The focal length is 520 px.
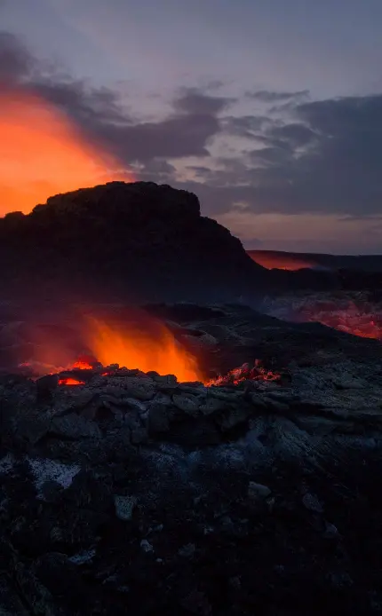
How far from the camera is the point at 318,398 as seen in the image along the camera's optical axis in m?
10.5

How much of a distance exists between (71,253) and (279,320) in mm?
13512

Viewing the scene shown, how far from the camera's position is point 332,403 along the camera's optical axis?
10.4m

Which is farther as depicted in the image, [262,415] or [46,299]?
[46,299]

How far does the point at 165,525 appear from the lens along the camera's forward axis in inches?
297

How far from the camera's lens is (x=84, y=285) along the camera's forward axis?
88.8 ft

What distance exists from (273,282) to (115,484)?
25328mm

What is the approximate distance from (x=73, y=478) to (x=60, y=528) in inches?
31.9

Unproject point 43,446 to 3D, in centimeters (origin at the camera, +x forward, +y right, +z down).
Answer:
(866, -248, 232)

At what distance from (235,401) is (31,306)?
39.7 feet

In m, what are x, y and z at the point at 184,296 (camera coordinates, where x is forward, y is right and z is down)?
(27.08, -0.35, -0.58)

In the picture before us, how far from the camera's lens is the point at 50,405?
921 cm

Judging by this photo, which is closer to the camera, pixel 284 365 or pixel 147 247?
pixel 284 365

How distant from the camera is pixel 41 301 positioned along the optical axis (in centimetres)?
2122

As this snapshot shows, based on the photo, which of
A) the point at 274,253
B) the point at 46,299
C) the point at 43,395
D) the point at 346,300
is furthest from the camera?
the point at 274,253

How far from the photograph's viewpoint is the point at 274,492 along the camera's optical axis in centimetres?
817

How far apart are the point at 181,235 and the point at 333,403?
2121cm

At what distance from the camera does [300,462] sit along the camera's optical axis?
878 centimetres

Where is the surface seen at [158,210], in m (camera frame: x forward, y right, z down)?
(30.42, -1.91, -5.73)

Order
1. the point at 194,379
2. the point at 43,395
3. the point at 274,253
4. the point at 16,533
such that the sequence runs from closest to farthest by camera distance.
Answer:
the point at 16,533
the point at 43,395
the point at 194,379
the point at 274,253

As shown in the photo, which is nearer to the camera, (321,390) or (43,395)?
(43,395)

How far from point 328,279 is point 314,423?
86.5 ft

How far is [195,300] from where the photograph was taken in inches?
1048
